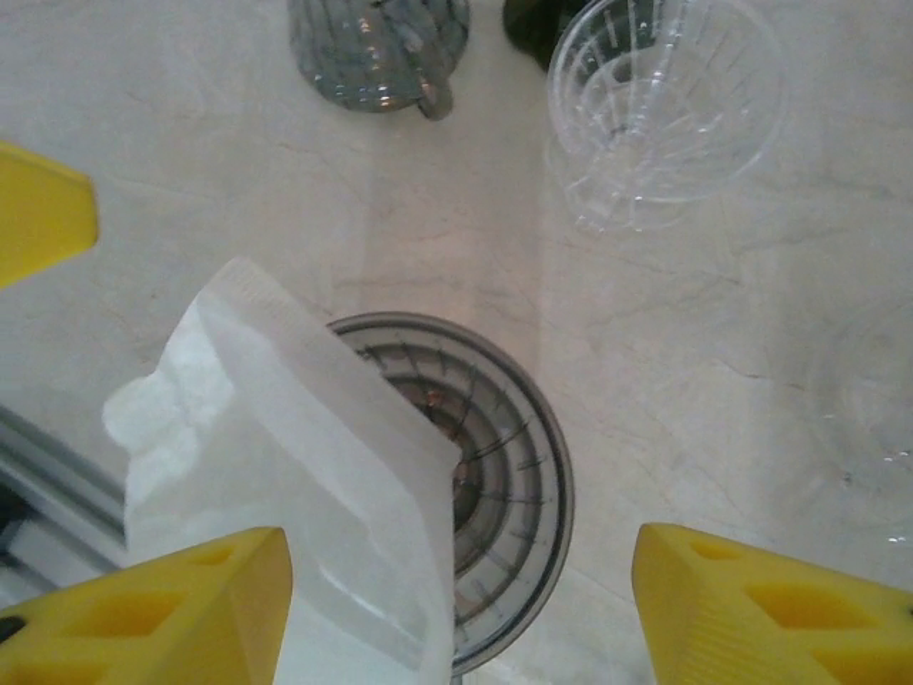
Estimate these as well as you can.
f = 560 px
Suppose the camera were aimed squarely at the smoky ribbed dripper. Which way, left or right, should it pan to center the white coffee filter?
Left.

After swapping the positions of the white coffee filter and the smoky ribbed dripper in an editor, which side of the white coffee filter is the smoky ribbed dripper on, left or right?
Left.

